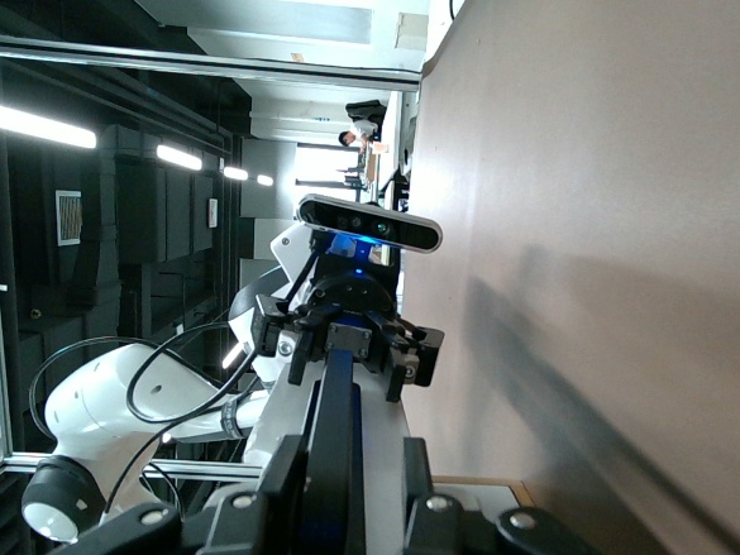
Let me check the distance from the spot at (x=469, y=19) to the spot at (x=731, y=195).
(a) 63.1 cm
(b) 8.9 cm
(c) 32.8 cm
(d) 17.0 cm
(a) 63.1 cm
Out of the spot at (x=736, y=214) and the spot at (x=469, y=19), which is closer in?
(a) the spot at (x=736, y=214)
(b) the spot at (x=469, y=19)
(a) the spot at (x=736, y=214)
I wonder if the spot at (x=329, y=273) is further away from the camera than the spot at (x=731, y=195).
(a) No
(b) Yes
(b) Yes
Say how far the spot at (x=334, y=68) is from the spot at (x=329, y=273).
(a) 398.8 cm
(b) 106.0 cm
(c) 205.6 cm
(b) 106.0 cm
I'd like to know which is nearer the camera: the spot at (x=334, y=68) or the spot at (x=313, y=531).
(a) the spot at (x=313, y=531)
(b) the spot at (x=334, y=68)
(a) the spot at (x=313, y=531)
Guess how far the spot at (x=502, y=406) is from the lens.
(a) 44.8 cm
(b) 21.8 cm
(a) 44.8 cm
